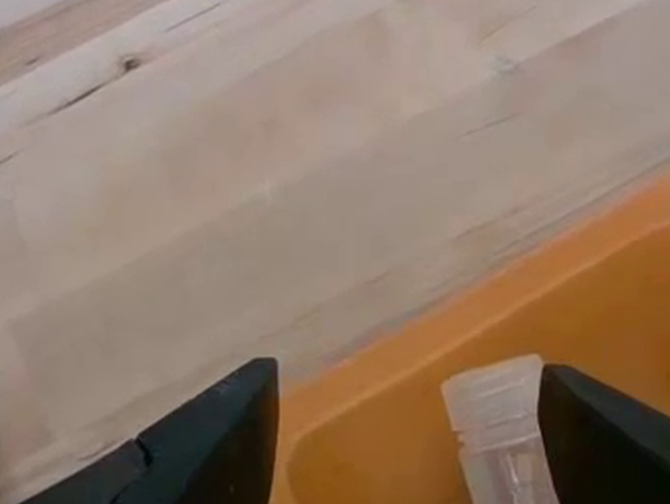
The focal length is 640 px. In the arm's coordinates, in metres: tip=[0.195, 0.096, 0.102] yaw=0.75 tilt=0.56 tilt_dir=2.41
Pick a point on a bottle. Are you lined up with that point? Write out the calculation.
Bottle: at (494, 391)
Spot straight below the gripper: (410, 409)
Error right in the image ≈ 0.025 m
Error up in the image ≈ 0.004 m
Image right, in the arm's axes = (cos(yaw), sin(yaw)) = (cos(0.75), sin(0.75)) = (0.732, 0.682)
Image up, in the arm's axes = (-sin(yaw), cos(yaw)) = (-0.682, 0.732)
Move = error right × image right + error up × image up = 0.025 × (0.732, 0.682) + 0.004 × (-0.682, 0.732) = (0.016, 0.020) m
Goal = tip + move = (0.195, 0.096) + (0.016, 0.020) = (0.211, 0.116) m
Distance to move = √(0.016² + 0.020²) = 0.026 m
Lined up (within 0.02 m)? 0.026 ≥ 0.02, so no
